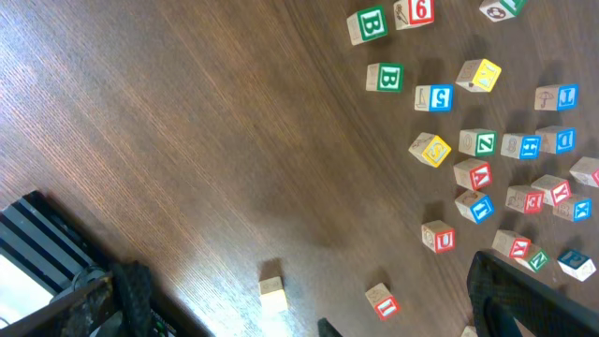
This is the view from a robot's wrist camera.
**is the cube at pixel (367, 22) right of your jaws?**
Yes

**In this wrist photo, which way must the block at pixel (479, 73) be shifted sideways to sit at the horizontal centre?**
Left

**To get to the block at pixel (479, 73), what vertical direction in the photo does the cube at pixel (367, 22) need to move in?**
Down

